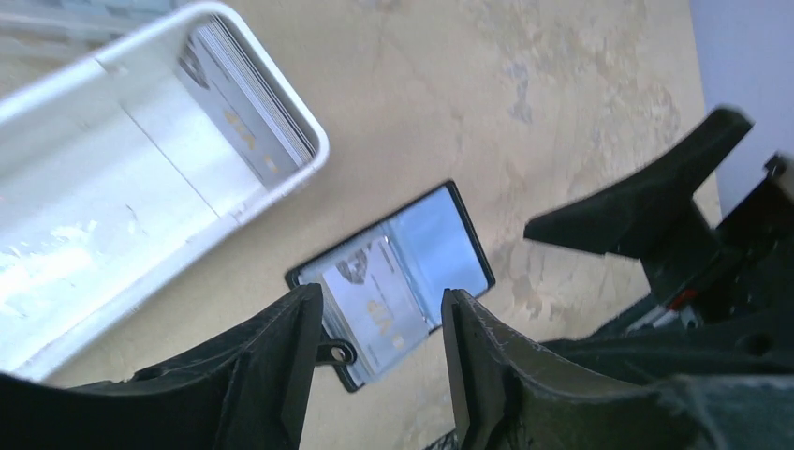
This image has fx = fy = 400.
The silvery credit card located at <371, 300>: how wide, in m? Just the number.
0.057

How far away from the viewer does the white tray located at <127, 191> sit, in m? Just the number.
0.227

